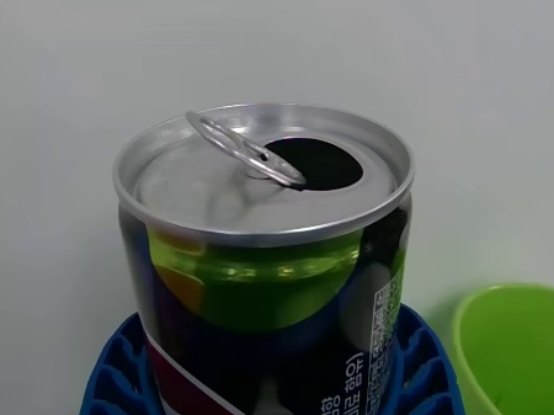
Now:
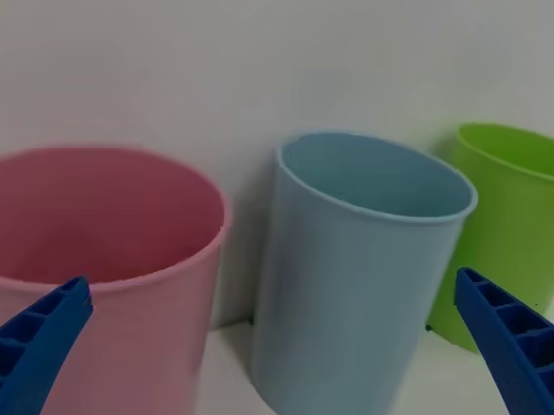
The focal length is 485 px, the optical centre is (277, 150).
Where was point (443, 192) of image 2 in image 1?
out of view
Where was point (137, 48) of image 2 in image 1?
out of view
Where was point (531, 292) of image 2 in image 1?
out of view
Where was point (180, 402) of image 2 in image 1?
out of view
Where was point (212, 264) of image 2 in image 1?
out of view
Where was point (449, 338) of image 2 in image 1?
out of view
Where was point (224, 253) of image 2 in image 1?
out of view
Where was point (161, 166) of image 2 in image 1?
out of view
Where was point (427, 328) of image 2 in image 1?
out of view
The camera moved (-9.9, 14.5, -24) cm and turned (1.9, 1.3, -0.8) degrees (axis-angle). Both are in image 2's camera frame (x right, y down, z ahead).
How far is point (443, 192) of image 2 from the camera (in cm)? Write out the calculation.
Same point in image 1: out of view, so can't triangulate
Depth by eye: about 43.1 cm
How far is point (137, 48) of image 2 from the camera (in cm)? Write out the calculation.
Same point in image 1: out of view, so can't triangulate
Depth by eye: about 35.5 cm
